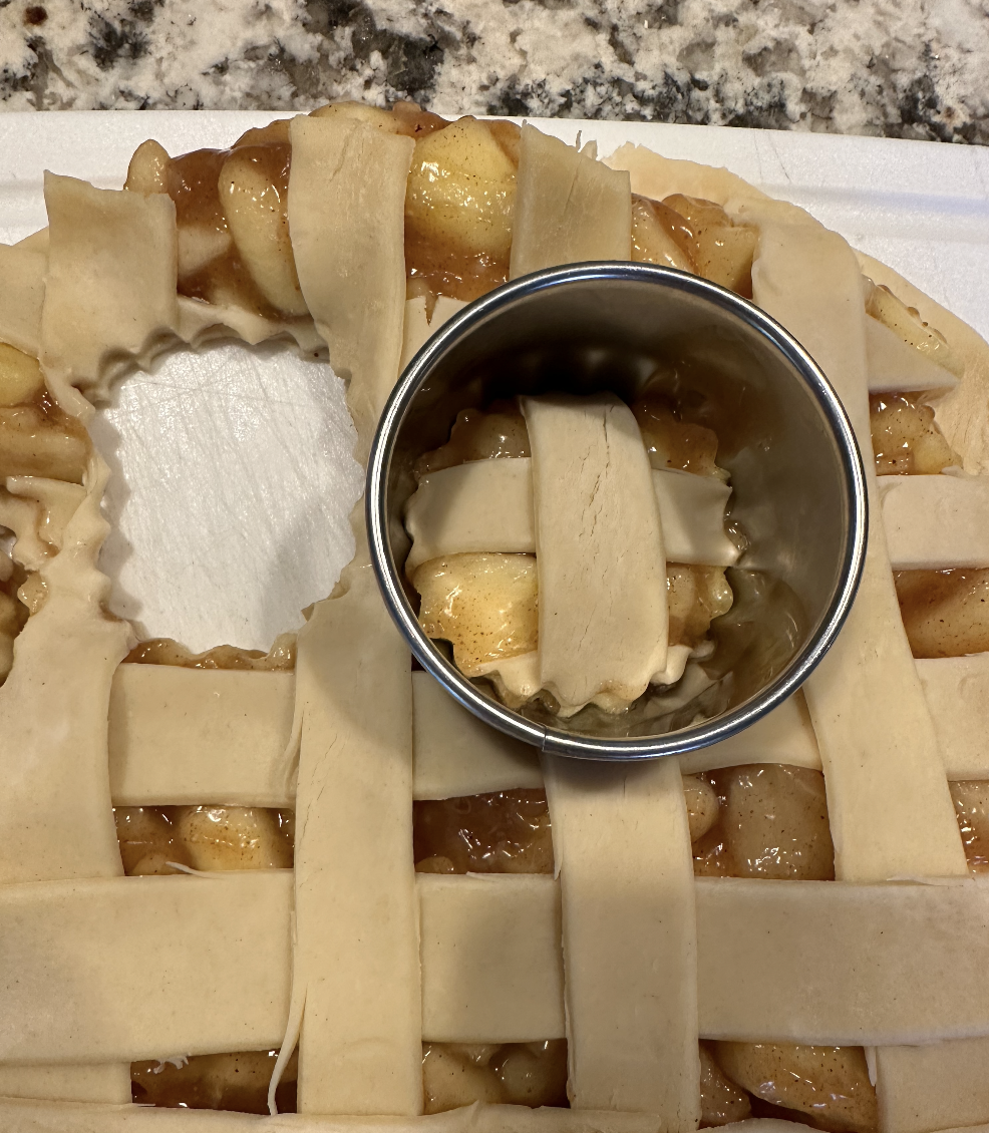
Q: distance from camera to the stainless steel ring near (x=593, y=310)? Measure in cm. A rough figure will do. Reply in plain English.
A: Somewhere near 17 centimetres.
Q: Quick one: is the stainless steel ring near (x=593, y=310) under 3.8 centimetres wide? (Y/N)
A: N
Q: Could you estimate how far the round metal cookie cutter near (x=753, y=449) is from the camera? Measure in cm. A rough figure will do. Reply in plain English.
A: 18 centimetres or so.
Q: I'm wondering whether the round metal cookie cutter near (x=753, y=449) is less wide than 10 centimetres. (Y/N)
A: Y
